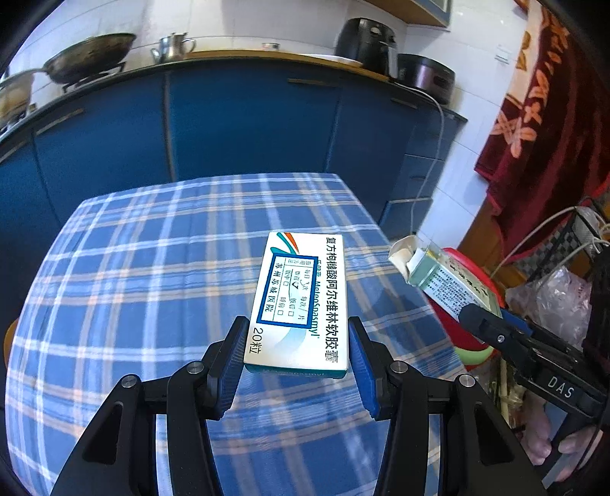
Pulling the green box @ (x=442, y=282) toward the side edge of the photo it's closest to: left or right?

right

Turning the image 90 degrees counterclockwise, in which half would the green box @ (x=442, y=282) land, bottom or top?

top

